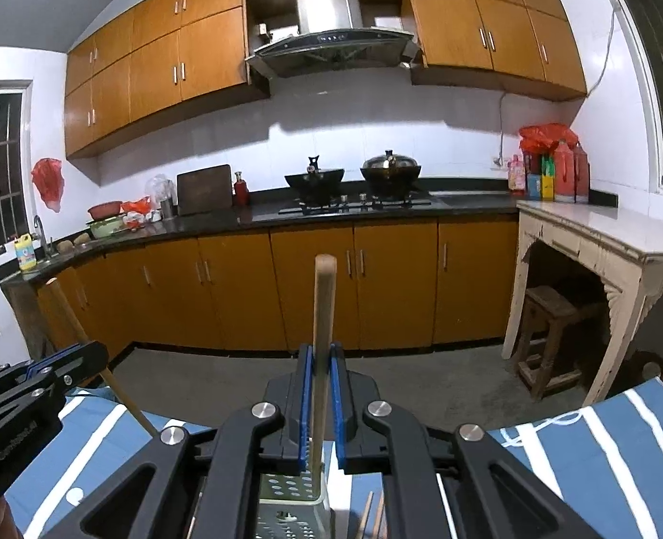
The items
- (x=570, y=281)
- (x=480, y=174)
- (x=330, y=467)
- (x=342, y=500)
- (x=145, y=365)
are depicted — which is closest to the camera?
(x=342, y=500)

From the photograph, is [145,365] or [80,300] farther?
[145,365]

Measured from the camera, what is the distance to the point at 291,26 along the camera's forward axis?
1425 millimetres

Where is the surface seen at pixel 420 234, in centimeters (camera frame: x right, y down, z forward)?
(39.1, -15.6, 126.3)

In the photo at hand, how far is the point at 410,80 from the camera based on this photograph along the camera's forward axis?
151.3 centimetres

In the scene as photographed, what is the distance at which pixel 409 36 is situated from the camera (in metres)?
1.062

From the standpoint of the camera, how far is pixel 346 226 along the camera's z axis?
4.226 ft

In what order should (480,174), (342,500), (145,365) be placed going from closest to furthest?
(342,500) < (145,365) < (480,174)

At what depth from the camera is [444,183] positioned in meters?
1.690

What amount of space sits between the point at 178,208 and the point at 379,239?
1.419 meters

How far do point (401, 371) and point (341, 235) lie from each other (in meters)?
0.722

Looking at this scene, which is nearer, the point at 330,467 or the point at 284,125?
the point at 330,467

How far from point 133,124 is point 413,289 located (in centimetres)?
194.6

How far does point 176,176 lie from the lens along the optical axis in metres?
1.836

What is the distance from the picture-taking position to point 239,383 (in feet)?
4.505

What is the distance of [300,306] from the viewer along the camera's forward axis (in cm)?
143.9

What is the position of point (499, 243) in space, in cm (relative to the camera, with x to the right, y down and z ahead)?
(78.9, -12.4, 123.1)

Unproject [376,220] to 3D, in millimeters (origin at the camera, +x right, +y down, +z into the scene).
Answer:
(193, -213, 1265)

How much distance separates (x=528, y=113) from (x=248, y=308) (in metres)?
2.160

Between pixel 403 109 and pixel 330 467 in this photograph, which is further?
pixel 403 109

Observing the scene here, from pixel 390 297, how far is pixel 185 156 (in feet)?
5.391

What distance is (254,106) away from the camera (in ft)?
5.425

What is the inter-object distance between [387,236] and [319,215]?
309 millimetres
